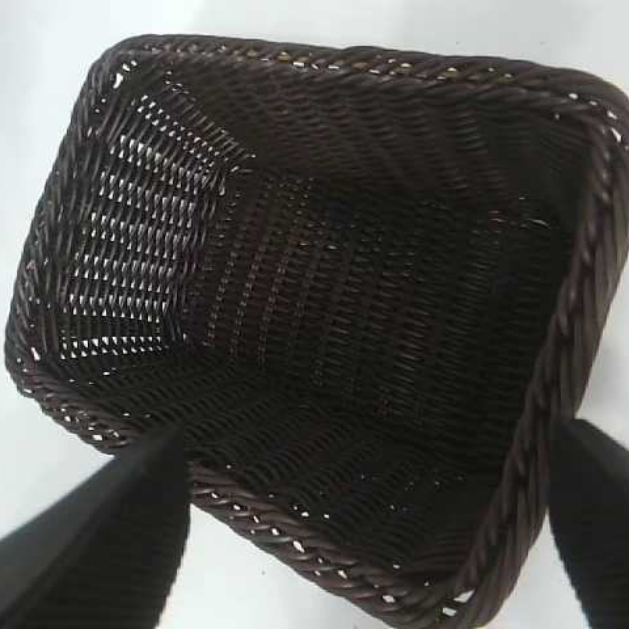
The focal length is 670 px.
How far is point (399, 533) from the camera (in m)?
0.25
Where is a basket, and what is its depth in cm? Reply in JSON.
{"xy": [326, 316], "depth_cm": 37.6}
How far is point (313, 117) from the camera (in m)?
0.33
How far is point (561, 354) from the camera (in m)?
0.20
